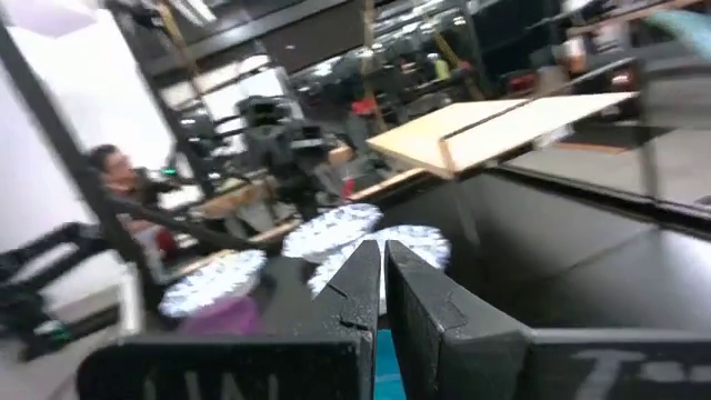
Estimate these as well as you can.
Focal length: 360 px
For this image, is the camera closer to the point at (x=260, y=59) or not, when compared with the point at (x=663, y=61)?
No.
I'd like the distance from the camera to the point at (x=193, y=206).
I'd say 2.00 metres.
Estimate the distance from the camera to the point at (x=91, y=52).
The camera is 2.39 metres from the point at (x=91, y=52).
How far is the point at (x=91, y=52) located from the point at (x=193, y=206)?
Roughly 1.39 metres in a straight line.
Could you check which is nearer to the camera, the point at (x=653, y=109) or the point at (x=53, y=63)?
The point at (x=53, y=63) is in front.
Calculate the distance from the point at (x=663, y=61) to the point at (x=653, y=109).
It's about 0.37 metres.
